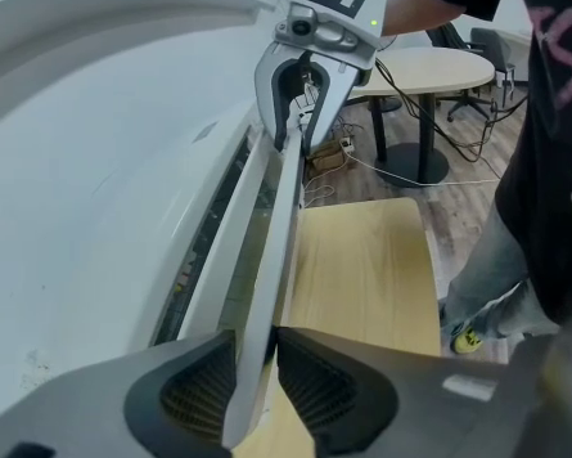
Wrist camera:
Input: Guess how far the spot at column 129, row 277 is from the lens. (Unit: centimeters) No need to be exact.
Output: 11cm
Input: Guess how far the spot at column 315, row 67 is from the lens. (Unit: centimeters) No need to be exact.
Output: 17cm
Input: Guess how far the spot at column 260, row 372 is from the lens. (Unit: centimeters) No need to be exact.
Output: 10cm
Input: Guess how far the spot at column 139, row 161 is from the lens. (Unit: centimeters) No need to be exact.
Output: 41cm
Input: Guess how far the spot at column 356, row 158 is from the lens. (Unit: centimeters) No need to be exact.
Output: 166cm
